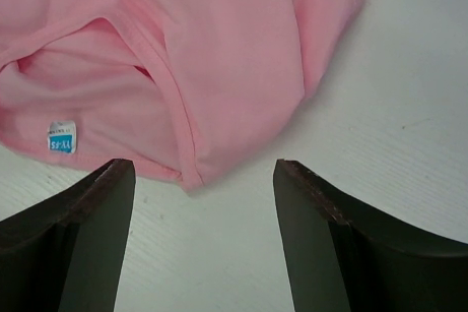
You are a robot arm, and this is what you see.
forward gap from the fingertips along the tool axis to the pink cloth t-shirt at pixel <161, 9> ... 15.9 centimetres
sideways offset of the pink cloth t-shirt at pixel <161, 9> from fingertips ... 3.0 centimetres to the left
